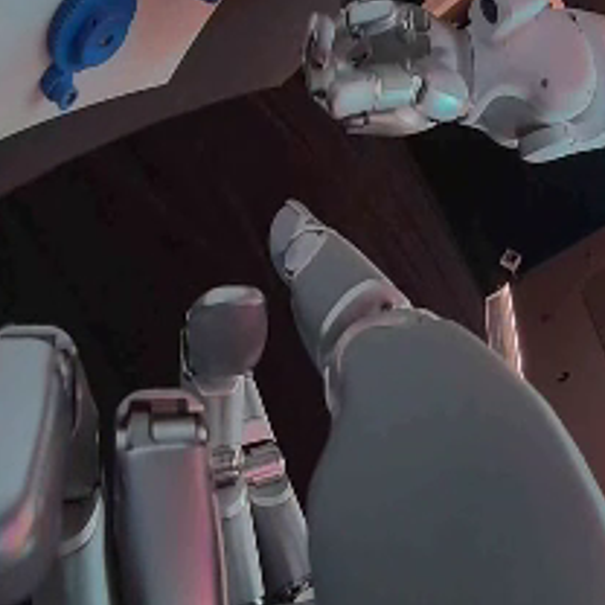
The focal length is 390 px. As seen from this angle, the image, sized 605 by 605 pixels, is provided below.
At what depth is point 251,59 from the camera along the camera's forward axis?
1.731 feet

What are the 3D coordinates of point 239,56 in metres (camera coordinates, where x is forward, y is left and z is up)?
(0.489, 0.084, 0.263)

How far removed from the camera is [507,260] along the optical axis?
255.4 centimetres

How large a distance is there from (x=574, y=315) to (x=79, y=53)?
2.479 metres

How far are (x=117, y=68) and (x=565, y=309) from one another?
2495mm

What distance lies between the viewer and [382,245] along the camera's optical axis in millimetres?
1755

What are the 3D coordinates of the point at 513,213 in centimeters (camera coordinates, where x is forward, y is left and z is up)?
(246.3, -144.3, 52.9)

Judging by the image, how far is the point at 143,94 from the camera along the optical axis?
377 mm

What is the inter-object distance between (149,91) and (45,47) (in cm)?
18.7

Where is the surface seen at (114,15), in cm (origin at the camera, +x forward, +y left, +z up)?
(20.9, 11.6, 14.5)

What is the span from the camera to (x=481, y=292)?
8.780 ft

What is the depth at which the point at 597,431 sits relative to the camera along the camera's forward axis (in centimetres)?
143.2

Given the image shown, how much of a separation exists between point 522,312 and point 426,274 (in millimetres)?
834

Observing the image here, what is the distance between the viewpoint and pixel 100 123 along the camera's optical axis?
1.143 ft

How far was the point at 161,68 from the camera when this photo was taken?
1.147ft

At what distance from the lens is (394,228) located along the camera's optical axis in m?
1.932

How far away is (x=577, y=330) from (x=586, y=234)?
775mm
